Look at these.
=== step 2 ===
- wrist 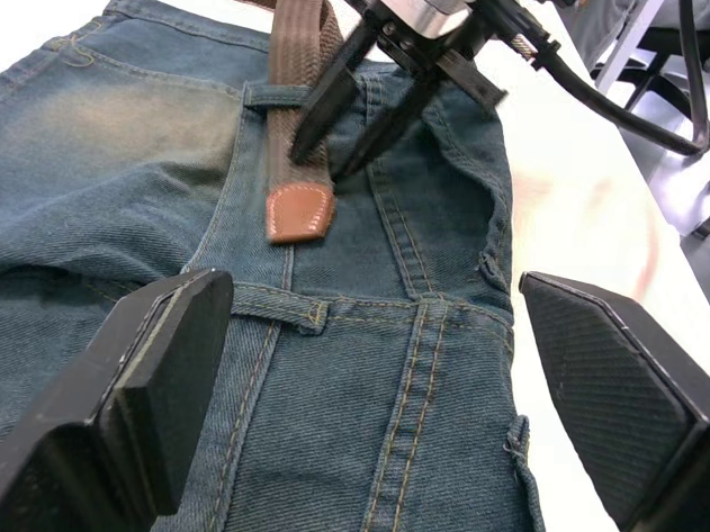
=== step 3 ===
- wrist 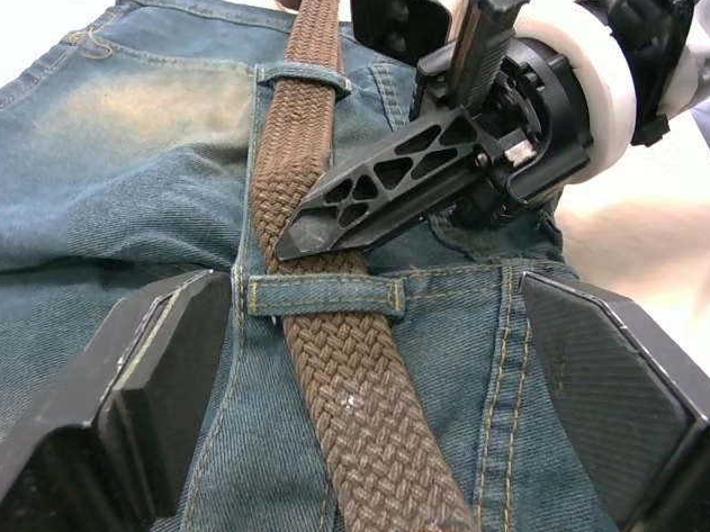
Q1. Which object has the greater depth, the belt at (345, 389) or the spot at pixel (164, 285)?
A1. The belt at (345, 389).

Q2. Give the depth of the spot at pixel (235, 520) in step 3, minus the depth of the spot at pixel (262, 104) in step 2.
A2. -15.5 centimeters.

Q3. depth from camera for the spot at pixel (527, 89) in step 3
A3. 12.1 centimeters.

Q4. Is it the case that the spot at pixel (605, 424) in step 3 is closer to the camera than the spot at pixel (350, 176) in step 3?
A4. Yep.

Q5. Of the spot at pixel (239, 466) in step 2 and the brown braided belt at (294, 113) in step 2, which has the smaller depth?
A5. The spot at pixel (239, 466) in step 2.

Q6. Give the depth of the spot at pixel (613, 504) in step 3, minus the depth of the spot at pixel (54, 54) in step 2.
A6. -21.3 centimeters.

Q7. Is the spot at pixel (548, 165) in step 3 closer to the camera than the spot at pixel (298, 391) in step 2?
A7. Yep.

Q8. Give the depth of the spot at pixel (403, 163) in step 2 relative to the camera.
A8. 26.5 centimeters.

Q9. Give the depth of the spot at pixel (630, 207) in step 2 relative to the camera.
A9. 28.8 centimeters.

